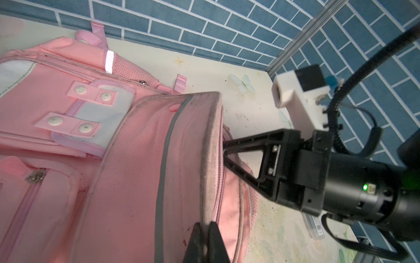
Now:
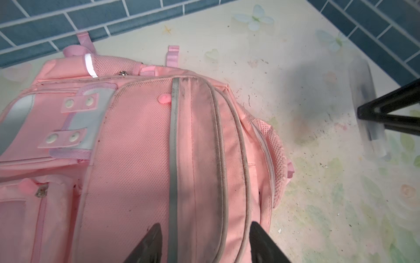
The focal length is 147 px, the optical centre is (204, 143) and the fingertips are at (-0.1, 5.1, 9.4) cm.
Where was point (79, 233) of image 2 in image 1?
[80, 234]
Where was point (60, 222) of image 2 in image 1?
[61, 218]
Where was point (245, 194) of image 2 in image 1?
[239, 221]
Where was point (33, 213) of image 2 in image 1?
[13, 200]
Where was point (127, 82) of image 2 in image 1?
[147, 93]
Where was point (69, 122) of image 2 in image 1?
[76, 109]
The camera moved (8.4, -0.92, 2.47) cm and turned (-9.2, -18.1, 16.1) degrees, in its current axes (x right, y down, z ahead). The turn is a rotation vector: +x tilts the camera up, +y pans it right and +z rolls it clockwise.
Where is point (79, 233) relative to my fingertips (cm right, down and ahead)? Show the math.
Same point in image 1: (80, 234)
Lens distortion: small
Corrected for the turn = (80, 234) rotated by (9.2, 18.1, -16.1) degrees = (169, 211)
Parallax in x = 169 - 79 = 90 px
Pixels from centre = 169 - 204 = -35 px
Depth = (focal length · move right - pixels from centre · move ahead) / parallax = (147 · 8.4 - (-35) · 2.47) / 90 = (1234.8 - (-86.45)) / 90 = 1321.25 / 90 = 14.7 cm
Right of the camera ≈ -12.6 cm
Down from the camera ≈ 8.4 cm
Offset = (right, down, depth) - fingertips = (-12.6, 8.4, 14.7) - (-0.1, 5.1, 9.4) = (-12.5, 3.3, 5.3) cm
Between the fingers? no
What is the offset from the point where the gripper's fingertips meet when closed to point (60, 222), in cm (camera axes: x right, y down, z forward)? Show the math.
Same point in image 1: (61, 218)
Lens distortion: small
Corrected for the turn = (61, 218) rotated by (9.2, 18.1, -16.1) degrees = (153, 202)
Parallax in x = 153 - 60 = 93 px
Pixels from centre = 153 - 204 = -51 px
Depth = (focal length · move right - pixels from centre · move ahead) / parallax = (147 · 8.4 - (-51) · 2.47) / 93 = (1234.8 - (-125.97)) / 93 = 1360.77 / 93 = 14.6 cm
Right of the camera ≈ -14.4 cm
Down from the camera ≈ 7.3 cm
Offset = (right, down, depth) - fingertips = (-14.4, 7.3, 14.6) - (-0.1, 5.1, 9.4) = (-14.3, 2.2, 5.2) cm
Between the fingers? no
